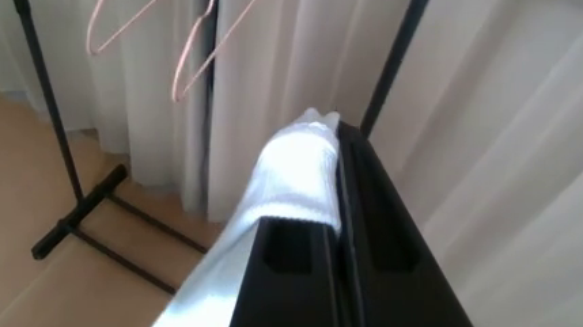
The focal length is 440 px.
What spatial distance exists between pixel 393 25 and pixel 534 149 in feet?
1.147

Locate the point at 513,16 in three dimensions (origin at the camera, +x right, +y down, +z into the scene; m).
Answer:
(0.343, -0.227, 0.675)

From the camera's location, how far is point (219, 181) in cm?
130.2

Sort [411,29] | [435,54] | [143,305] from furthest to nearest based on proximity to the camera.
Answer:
[143,305]
[435,54]
[411,29]

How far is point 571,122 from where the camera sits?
734 millimetres

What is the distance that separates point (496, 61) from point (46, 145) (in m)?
1.516

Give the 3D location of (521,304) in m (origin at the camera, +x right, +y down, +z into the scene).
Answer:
(0.571, 0.351, 1.099)

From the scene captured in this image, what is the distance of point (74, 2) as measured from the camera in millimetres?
1125

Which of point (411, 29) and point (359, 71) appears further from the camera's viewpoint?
point (359, 71)

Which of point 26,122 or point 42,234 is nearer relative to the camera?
point 42,234

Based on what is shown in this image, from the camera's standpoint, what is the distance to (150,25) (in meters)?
1.036

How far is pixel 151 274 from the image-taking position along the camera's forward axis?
4.459ft

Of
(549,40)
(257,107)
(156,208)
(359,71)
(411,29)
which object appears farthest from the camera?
(156,208)

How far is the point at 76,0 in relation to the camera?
43.69 inches

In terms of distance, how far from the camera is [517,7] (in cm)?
66.3

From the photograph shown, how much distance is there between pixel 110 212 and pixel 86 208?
0.078 metres

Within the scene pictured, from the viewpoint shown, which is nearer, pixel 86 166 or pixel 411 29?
pixel 411 29

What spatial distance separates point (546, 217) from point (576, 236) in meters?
0.084

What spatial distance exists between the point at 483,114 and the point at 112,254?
1134 mm

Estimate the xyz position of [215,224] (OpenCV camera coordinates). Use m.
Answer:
(-0.253, 0.204, 1.490)

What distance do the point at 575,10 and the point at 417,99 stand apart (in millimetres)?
307

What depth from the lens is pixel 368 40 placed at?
0.815m

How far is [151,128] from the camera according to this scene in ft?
4.316
